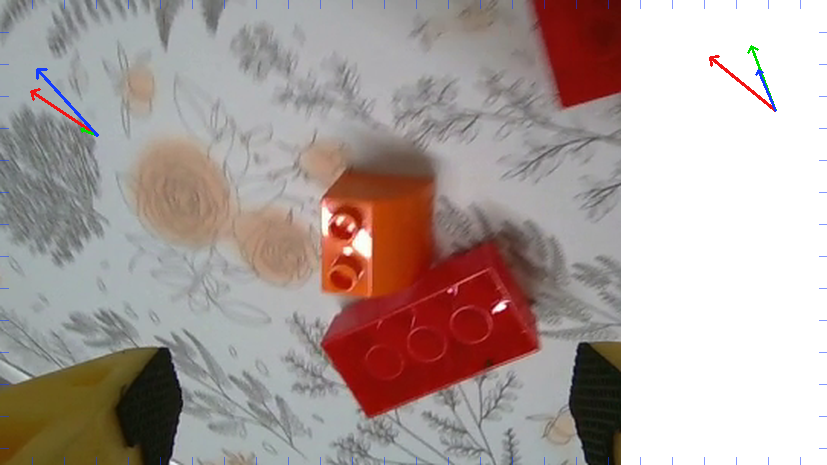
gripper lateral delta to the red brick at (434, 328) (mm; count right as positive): 20
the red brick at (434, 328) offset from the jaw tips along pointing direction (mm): 76
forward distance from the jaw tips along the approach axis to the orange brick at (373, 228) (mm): 80
